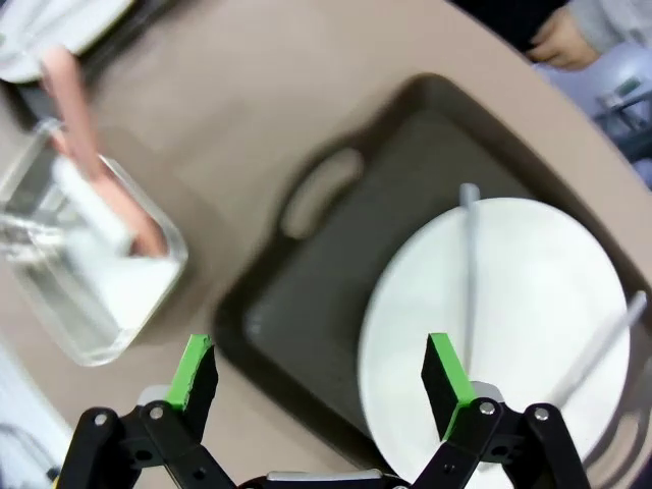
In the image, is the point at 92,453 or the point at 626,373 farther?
the point at 626,373

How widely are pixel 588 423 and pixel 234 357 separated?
320 millimetres

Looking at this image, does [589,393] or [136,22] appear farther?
[136,22]

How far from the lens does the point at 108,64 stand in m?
0.32

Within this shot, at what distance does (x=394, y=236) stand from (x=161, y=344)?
217 millimetres

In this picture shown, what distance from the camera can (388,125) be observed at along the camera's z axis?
29.3cm

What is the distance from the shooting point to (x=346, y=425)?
0.911ft

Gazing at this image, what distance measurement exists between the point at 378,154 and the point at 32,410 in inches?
24.50

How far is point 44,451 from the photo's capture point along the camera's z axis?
40.7 cm

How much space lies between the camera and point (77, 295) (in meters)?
0.28

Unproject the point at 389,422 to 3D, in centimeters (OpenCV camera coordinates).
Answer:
(4.9, 13.3, 26.5)

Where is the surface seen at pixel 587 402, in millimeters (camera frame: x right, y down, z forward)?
(238, 139, 260)

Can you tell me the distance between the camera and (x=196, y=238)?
301 millimetres

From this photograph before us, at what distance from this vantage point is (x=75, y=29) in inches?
12.93

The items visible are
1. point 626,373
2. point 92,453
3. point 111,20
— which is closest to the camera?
point 92,453

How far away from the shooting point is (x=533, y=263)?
28.0 cm

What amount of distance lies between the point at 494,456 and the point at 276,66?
13.48 inches

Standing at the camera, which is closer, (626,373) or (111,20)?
(626,373)

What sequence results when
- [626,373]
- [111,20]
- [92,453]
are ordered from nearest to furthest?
[92,453] < [626,373] < [111,20]

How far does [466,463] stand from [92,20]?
0.53m

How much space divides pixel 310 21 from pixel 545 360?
388mm

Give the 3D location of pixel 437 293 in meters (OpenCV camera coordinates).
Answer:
(0.085, 0.033, 0.275)

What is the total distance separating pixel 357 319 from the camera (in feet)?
0.95
